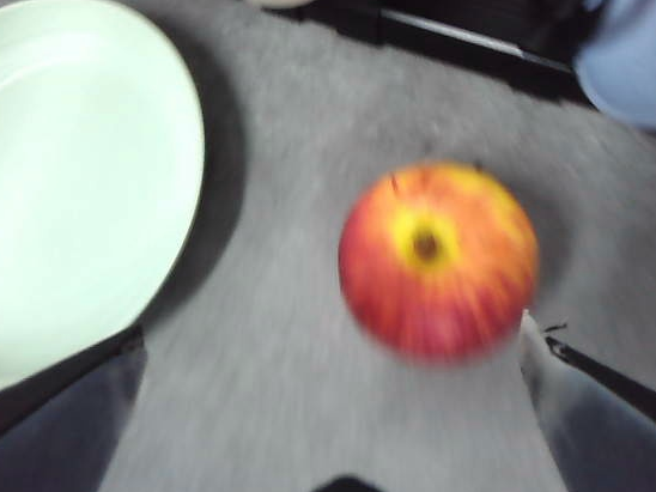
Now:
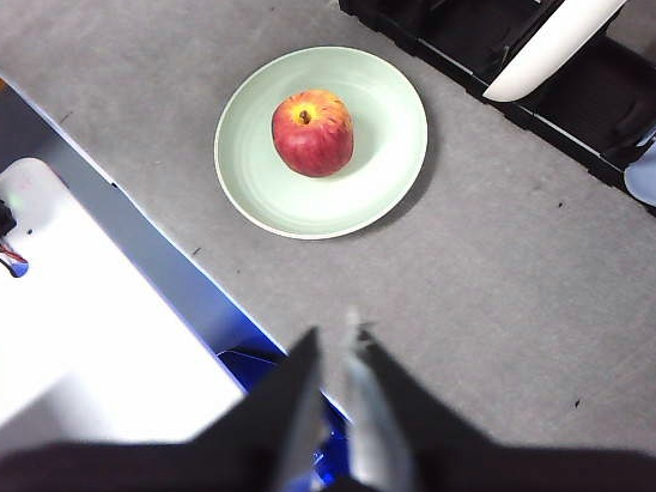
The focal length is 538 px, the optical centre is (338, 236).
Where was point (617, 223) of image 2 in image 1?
[591, 170]
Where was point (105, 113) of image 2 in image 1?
out of view
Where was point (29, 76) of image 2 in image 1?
out of view
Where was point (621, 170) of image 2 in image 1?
[570, 68]
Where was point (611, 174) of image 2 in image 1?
[553, 80]
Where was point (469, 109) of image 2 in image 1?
[278, 40]
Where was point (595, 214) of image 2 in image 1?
[547, 166]
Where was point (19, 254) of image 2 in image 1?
out of view
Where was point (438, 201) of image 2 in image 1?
[265, 226]
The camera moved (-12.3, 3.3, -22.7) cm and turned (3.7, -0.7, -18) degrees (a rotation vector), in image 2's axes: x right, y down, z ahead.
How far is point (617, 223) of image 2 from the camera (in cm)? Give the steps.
Same point in image 1: (591, 170)
Lens distortion: small
With the camera's turn undone = (591, 170) rotated by (-3.7, 0.7, 18) degrees = (601, 287)
Shift in y = 287 - 223 = 64 px
Pixels from centre = 287 - 236 = 51 px
Depth = (focal length × move down - pixels from centre × move ahead) / shift = (538 × 3.3 - 51 × (-22.7)) / 64 = (1775.4 - (-1157.7)) / 64 = 2933.1 / 64 = 45.8 cm
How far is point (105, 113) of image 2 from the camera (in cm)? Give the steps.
Same point in image 1: out of view, so can't triangulate
Estimated depth ≈ 57.0 cm
